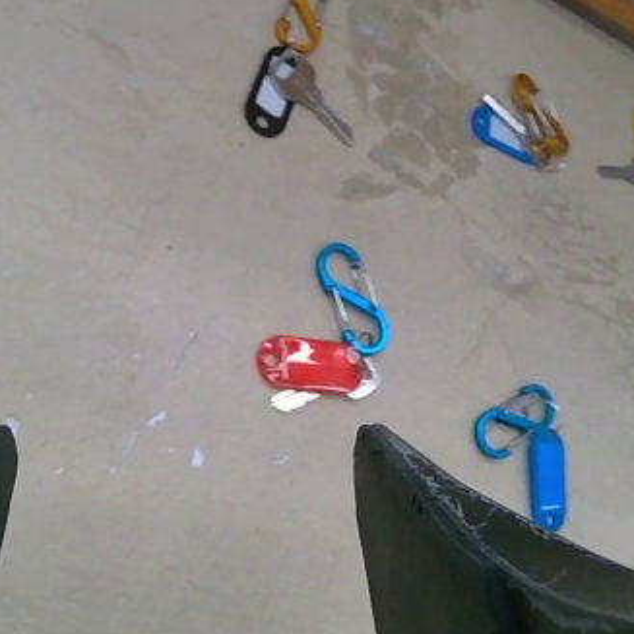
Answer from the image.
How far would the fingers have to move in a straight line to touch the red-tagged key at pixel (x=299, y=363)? That's about 17.0 centimetres.
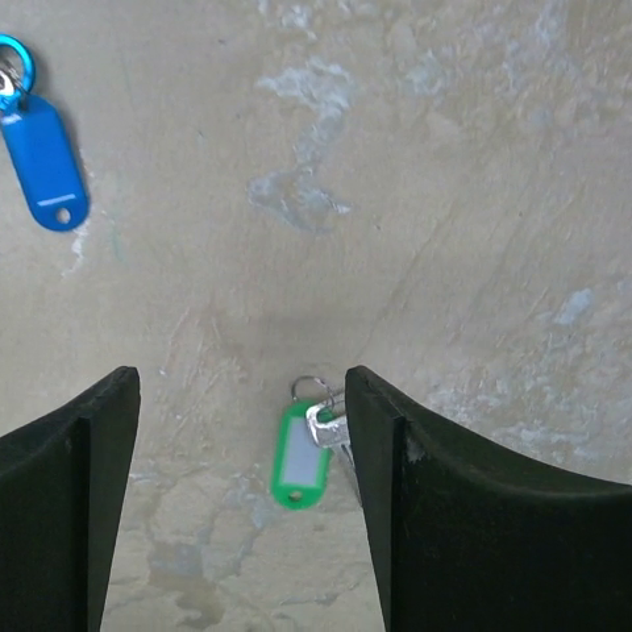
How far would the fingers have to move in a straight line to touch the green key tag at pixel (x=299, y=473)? That's about 8.2 centimetres.
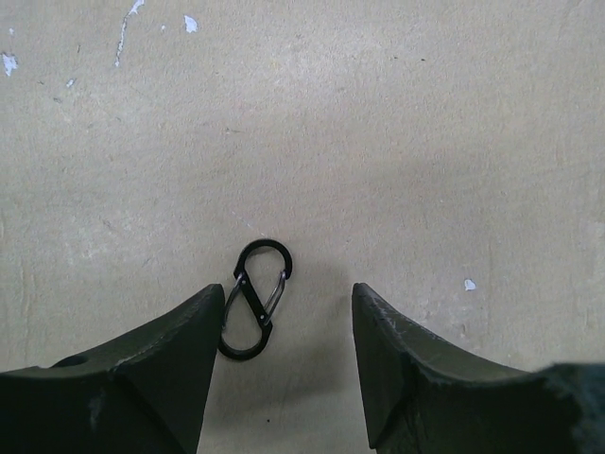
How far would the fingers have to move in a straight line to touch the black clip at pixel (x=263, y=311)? That's about 1.5 centimetres.
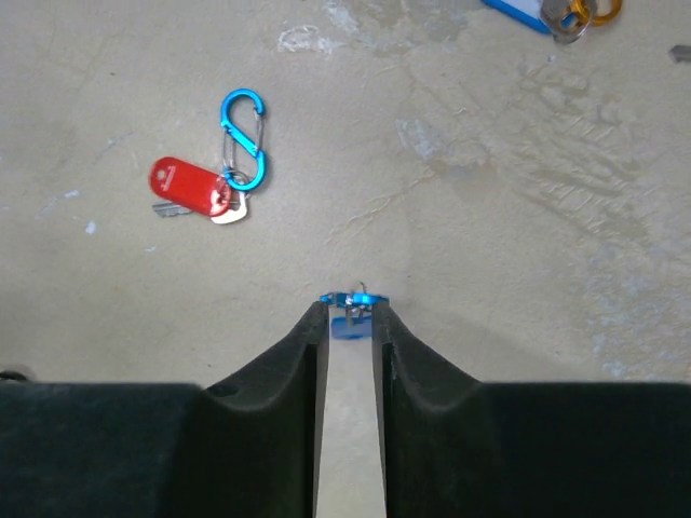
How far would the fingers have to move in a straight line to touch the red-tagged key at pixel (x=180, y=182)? That's about 12.6 centimetres.
